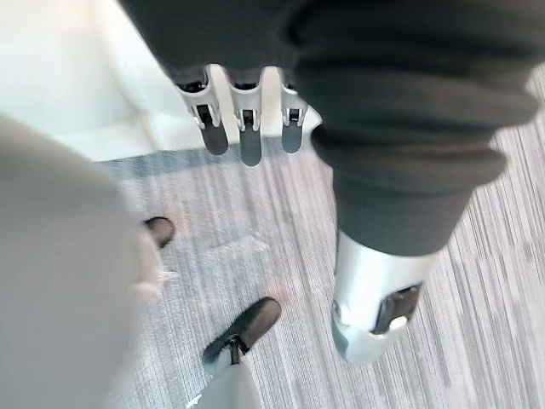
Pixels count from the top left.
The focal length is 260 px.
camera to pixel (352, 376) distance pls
64.6 cm.
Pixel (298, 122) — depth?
16.4 cm.
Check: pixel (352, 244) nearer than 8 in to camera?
Yes.
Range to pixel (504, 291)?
74.5 cm.
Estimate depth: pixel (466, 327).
72.7 cm.
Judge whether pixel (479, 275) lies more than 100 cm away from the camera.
No.
